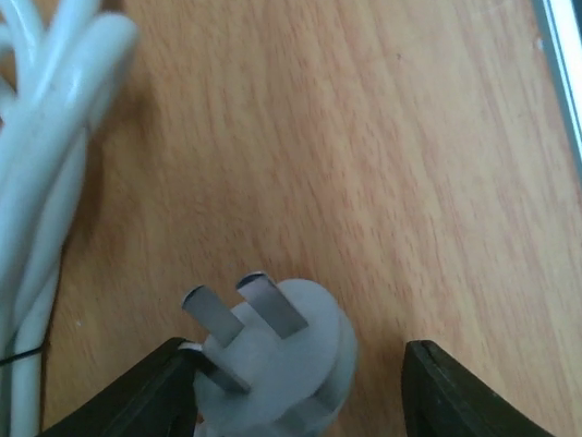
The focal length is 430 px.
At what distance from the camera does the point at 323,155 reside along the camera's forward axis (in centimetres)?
10.7

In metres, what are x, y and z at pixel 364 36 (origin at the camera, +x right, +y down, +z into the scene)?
(0.018, -0.045, 0.104)

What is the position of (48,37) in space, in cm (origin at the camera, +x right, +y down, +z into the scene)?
(-5.0, -3.7, 8.7)

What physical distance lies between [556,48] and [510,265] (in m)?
0.053

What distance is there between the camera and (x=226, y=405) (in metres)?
0.084

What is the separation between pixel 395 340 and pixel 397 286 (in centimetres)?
1.4

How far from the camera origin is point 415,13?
0.101m

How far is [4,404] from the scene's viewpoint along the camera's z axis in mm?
113

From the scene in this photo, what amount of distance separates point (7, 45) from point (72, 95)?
35mm

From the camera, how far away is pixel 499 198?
10.0 centimetres

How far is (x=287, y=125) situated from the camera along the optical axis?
10.9 cm

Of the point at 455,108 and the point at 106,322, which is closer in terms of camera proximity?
the point at 455,108

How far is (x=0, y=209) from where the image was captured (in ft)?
0.291

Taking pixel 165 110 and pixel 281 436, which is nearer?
pixel 281 436

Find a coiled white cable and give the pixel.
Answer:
[20, 204]

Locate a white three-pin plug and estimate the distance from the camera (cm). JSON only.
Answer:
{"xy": [270, 373], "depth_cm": 8.3}

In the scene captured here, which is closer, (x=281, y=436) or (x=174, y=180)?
(x=281, y=436)

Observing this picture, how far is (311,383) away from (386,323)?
0.035m

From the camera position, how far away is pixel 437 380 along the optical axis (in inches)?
3.05
